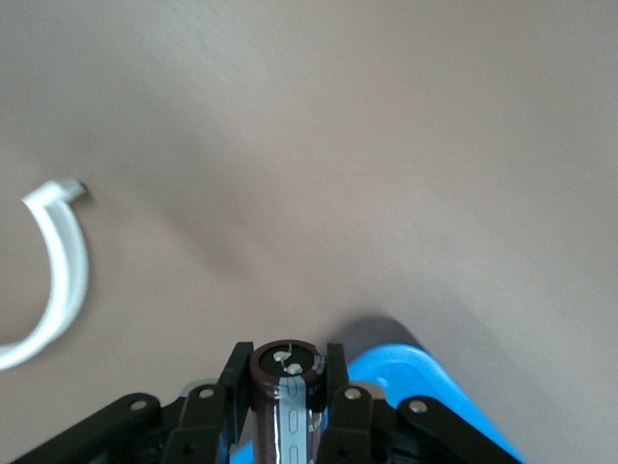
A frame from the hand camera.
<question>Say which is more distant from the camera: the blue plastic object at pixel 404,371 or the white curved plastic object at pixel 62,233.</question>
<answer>the blue plastic object</answer>
